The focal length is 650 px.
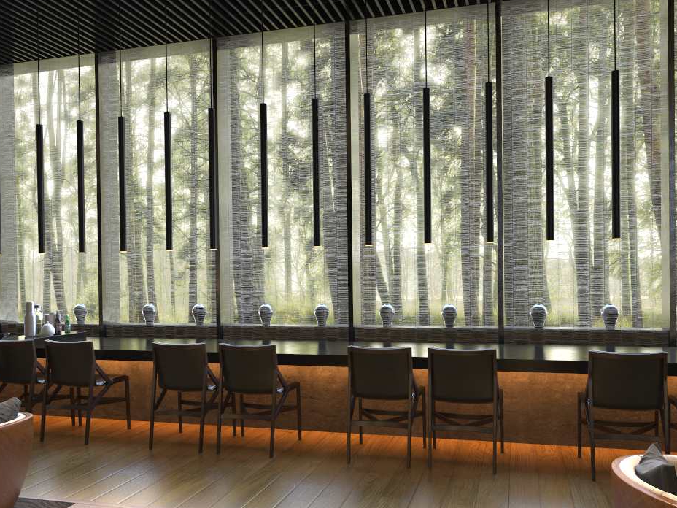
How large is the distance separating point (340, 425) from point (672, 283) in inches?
128

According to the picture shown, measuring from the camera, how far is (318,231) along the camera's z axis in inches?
218

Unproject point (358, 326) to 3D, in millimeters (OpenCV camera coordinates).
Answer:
(208, 755, 6681)

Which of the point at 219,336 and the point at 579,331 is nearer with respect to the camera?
the point at 579,331

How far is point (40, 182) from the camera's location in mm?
6302

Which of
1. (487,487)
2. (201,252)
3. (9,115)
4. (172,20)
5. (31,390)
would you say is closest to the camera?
(487,487)

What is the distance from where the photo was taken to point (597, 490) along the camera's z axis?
3.90m

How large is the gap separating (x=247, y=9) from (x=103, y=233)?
120 inches

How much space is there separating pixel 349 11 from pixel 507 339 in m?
3.57

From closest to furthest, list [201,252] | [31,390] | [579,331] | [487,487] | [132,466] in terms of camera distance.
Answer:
[487,487] < [132,466] < [31,390] < [579,331] < [201,252]

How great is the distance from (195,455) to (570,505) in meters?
2.63

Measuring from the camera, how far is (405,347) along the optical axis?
449cm

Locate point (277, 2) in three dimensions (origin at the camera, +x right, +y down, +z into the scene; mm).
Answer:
(-584, -2399, 6286)

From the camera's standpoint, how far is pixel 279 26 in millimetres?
6916

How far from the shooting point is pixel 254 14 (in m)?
6.54

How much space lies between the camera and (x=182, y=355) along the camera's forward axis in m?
4.94

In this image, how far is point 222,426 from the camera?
223 inches

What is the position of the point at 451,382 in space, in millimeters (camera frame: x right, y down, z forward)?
(783, 885, 4435)

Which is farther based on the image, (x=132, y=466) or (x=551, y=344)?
(x=551, y=344)

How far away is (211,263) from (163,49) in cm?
1439

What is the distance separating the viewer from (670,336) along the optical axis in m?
5.85

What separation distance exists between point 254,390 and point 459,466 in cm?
159

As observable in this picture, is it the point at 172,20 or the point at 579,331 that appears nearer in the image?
the point at 579,331
